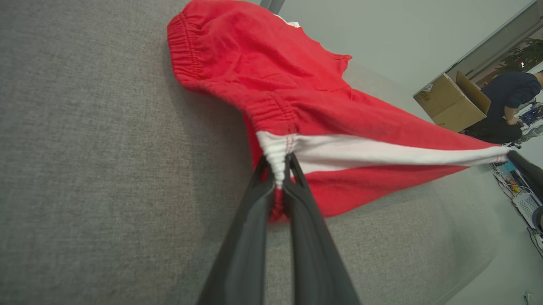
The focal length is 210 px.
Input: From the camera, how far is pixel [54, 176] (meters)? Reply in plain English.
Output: Pixel [54, 176] appears at a camera distance of 0.090 m.
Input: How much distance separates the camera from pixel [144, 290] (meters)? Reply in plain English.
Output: The picture puts pixel [144, 290] at a depth of 0.089 m.
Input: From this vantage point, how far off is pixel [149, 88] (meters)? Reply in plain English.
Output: By my estimate, pixel [149, 88] is 0.136 m from the camera.
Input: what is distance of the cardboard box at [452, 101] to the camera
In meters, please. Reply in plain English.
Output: From where the picture was taken, the cardboard box at [452, 101] is about 0.912 m away.
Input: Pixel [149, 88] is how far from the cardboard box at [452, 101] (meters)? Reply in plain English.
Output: The Euclidean distance from the cardboard box at [452, 101] to pixel [149, 88] measures 1.205 m.
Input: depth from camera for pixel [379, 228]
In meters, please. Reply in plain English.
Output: From the viewpoint of this photo, pixel [379, 228] is 0.190 m away.
